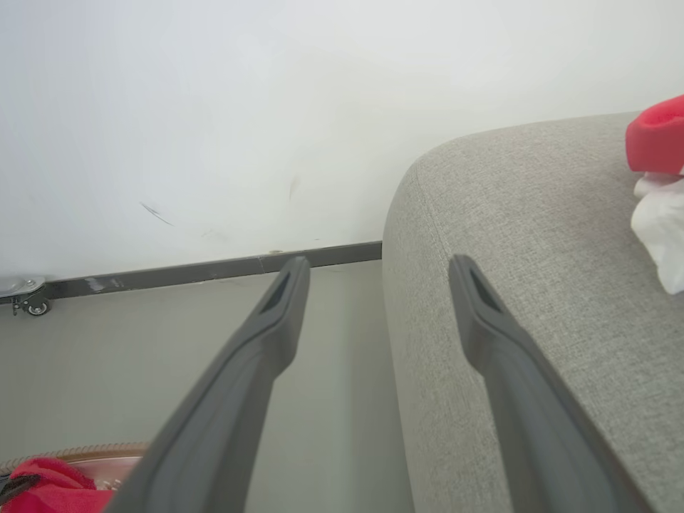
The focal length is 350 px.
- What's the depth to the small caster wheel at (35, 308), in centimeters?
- roughly 74.4 cm
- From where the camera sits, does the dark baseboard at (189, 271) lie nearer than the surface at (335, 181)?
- nope
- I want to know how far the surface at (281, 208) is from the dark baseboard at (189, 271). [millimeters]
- roughly 258 mm
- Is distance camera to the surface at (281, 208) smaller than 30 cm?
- nope
